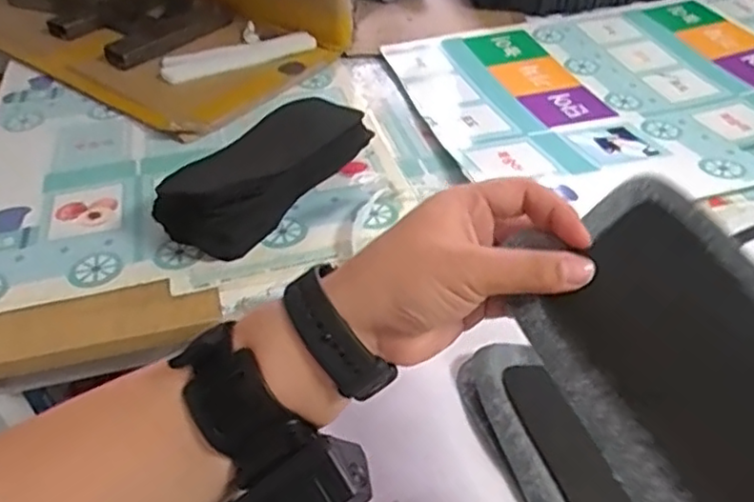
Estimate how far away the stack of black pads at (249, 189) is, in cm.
55.7
